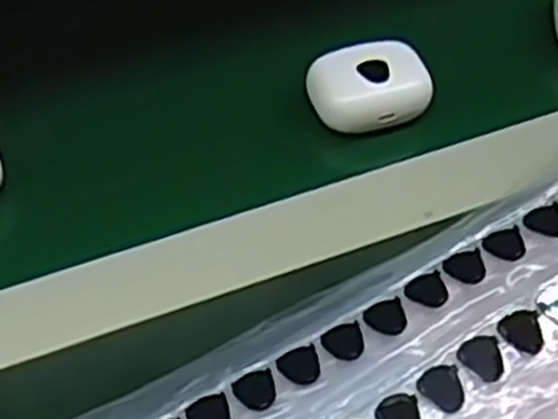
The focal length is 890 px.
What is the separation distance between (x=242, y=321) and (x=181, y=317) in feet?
0.092

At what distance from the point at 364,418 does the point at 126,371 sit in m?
0.098

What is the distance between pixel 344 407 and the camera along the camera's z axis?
0.324 meters

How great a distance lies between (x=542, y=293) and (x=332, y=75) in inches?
6.19

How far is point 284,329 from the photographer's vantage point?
1.157ft

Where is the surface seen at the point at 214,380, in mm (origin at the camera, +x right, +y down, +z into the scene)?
(-25, 66, 340)

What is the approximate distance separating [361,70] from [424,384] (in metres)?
0.174

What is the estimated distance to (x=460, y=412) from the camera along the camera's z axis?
1.060ft

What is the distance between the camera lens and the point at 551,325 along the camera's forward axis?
0.340m

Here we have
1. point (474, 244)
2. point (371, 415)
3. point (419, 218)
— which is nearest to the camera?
point (371, 415)

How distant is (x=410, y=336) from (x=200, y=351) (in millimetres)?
84

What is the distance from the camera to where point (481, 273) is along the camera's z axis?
1.165ft

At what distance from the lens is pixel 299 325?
353mm

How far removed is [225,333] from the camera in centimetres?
36.3

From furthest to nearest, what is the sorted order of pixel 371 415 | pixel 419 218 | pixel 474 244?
pixel 419 218
pixel 474 244
pixel 371 415

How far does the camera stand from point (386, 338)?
0.342 metres

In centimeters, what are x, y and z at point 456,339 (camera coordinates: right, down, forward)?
(6.7, 4.9, 33.7)

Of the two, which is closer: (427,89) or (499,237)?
(499,237)

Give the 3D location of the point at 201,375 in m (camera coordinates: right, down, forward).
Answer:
(-0.030, 0.065, 0.345)

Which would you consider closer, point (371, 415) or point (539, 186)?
point (371, 415)

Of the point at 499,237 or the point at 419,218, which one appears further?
the point at 419,218

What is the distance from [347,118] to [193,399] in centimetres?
17.1

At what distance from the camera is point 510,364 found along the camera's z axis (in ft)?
1.092
